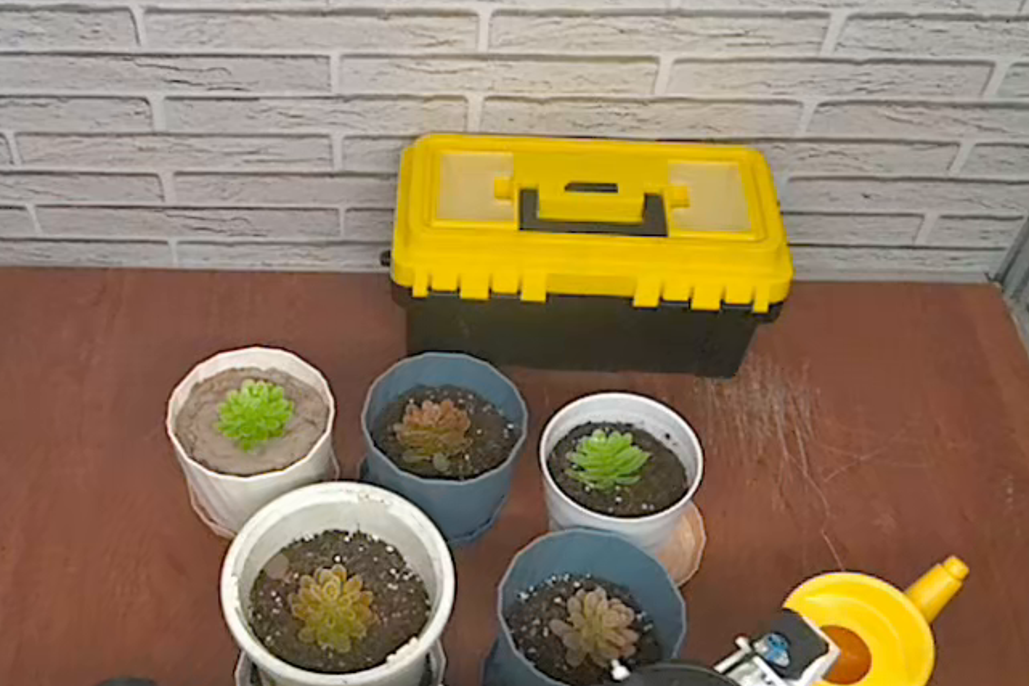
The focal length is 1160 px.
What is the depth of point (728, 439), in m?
1.10
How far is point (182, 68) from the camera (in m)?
1.08
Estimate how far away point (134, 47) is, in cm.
104.9
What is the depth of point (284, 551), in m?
0.91
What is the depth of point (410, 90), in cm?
109.6
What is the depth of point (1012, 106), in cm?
110.3
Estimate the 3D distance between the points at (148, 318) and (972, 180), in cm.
84.3
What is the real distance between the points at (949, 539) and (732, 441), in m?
0.20
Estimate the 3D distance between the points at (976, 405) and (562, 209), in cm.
45.2
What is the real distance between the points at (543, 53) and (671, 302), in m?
0.26
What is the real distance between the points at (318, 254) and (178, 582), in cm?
40.9
